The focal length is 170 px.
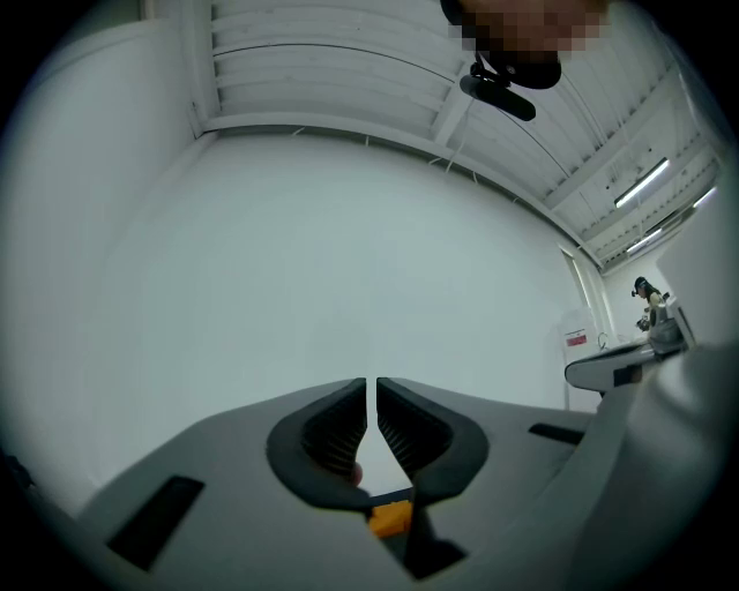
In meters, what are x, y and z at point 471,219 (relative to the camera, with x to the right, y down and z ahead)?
(0.711, -0.528, 1.068)

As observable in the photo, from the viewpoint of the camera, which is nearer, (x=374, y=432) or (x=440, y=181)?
(x=374, y=432)

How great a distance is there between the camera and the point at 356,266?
69.6 cm

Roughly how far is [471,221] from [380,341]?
1.058 metres

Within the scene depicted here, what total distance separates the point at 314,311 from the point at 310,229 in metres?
0.370

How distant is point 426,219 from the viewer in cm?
92.8

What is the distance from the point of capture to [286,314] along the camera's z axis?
0.556 meters

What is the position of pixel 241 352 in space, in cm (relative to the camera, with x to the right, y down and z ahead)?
(-41.2, 18.6, 47.1)

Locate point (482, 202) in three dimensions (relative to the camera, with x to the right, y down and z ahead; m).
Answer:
(0.951, -0.788, 1.233)

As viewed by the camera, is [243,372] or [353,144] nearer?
[243,372]

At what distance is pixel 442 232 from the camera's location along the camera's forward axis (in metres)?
0.922

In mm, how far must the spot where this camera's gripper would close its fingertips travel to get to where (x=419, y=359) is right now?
569

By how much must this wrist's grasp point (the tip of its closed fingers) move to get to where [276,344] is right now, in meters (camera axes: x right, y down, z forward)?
(-0.311, 0.107, 0.403)

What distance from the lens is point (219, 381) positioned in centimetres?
41.6

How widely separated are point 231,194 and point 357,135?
1.055 meters

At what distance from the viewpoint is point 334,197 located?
81.5 centimetres

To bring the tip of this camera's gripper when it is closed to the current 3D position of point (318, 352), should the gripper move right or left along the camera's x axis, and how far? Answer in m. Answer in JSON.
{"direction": "left", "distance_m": 0.178}

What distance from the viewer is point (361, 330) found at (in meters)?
0.604

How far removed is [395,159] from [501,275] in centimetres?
112.2

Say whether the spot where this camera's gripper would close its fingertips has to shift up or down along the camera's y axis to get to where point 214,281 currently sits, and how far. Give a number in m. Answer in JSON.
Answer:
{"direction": "up", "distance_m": 0.105}

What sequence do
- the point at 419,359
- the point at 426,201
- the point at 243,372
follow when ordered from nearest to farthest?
the point at 243,372, the point at 419,359, the point at 426,201

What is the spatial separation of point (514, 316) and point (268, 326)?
1212mm

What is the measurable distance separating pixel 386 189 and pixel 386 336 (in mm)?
844

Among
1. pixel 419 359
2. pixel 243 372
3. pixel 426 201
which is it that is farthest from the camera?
pixel 426 201

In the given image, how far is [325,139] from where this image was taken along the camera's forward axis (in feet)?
3.425

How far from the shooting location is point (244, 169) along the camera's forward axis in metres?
0.758
